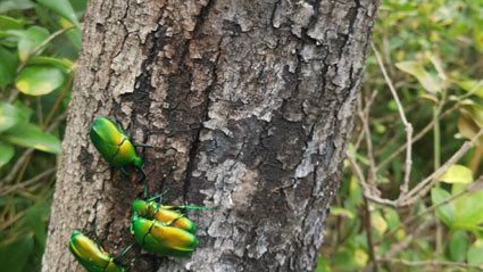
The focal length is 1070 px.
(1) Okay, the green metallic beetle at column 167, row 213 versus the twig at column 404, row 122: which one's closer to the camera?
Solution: the green metallic beetle
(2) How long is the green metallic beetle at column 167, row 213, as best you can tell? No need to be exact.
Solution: 3 cm
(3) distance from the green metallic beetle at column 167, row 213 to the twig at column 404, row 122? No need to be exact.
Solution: 18 cm
